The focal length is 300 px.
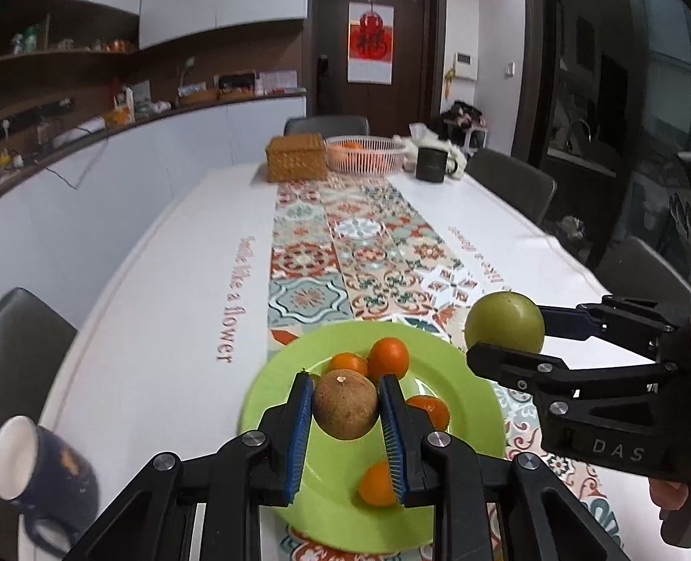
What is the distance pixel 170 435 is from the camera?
0.696ft

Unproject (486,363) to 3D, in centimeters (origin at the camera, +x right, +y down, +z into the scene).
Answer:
(6.9, 3.9, 13.1)

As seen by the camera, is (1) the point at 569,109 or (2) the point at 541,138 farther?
(1) the point at 569,109

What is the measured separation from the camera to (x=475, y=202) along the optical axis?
2.308ft

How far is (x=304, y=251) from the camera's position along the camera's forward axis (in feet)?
1.54

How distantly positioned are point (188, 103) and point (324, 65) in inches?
38.35

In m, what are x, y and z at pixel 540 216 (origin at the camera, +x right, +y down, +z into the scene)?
(0.487, -0.171, 0.632)

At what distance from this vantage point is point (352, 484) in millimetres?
188

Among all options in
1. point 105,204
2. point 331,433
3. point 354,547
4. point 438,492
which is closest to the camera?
point 438,492

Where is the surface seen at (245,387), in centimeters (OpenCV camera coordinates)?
(-9.6, 10.0, 26.4)

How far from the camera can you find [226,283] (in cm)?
39.9

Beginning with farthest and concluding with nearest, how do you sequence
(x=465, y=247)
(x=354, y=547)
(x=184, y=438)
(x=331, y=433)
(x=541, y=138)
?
1. (x=541, y=138)
2. (x=465, y=247)
3. (x=184, y=438)
4. (x=354, y=547)
5. (x=331, y=433)

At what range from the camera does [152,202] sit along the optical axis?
1.36 m

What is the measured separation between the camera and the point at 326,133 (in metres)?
1.16

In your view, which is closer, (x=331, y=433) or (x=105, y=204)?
(x=331, y=433)

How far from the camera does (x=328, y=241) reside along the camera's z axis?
0.49 meters

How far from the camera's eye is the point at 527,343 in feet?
0.44

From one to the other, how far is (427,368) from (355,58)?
7.483 ft

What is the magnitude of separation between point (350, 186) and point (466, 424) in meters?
0.63

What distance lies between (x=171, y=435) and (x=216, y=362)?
94mm

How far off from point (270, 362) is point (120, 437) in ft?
0.57

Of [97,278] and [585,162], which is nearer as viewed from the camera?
[97,278]

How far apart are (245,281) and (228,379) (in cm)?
16.7
